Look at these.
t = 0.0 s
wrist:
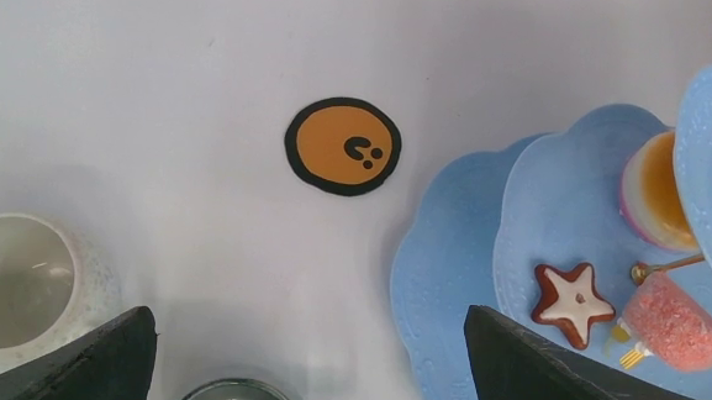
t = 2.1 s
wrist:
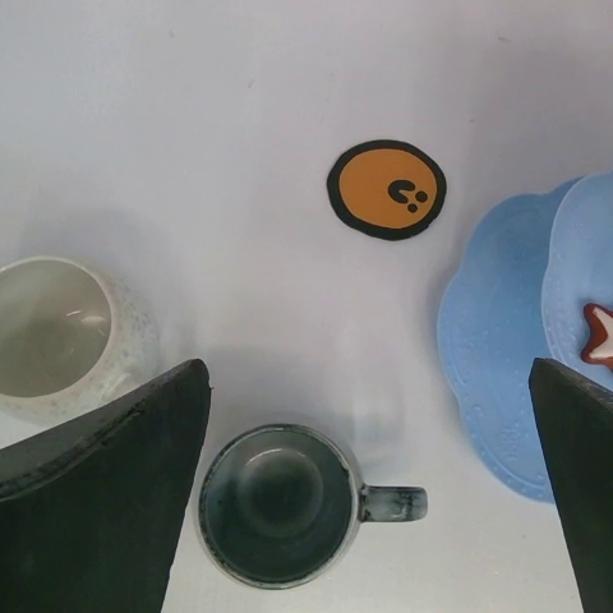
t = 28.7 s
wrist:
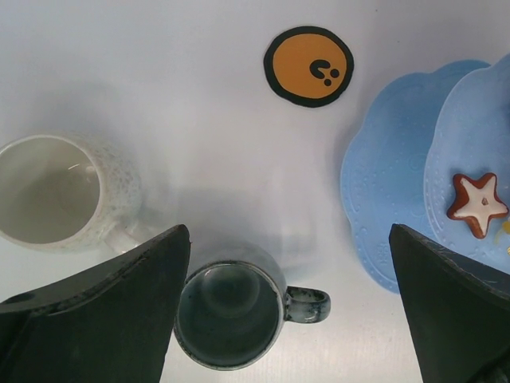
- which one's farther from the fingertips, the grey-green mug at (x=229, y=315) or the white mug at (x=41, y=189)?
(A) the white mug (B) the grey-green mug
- (A) the white mug
